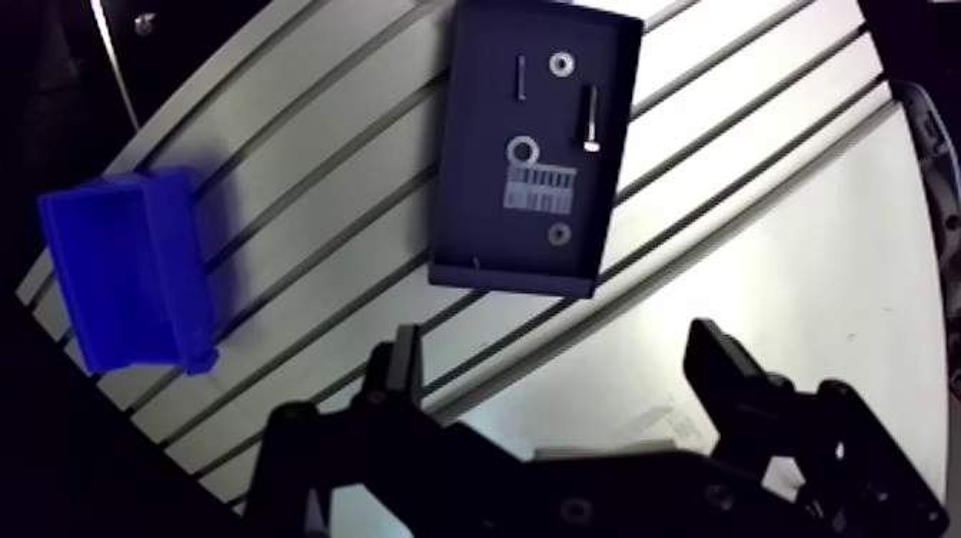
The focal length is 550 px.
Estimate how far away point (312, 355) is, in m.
0.454
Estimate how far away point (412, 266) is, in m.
0.432
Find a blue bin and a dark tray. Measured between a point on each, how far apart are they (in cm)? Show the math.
Blue bin: pixel (117, 221), depth ≈ 39.5 cm
Dark tray: pixel (522, 206), depth ≈ 40.2 cm
Offset across the image ≈ 33.3 cm
Depth offset = 40.2 − 39.5 = 0.7 cm
Distance = √(offset across the image² + depth offset²) = √(33.3² + 0.7²) = 33.3 cm
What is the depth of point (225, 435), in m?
0.487
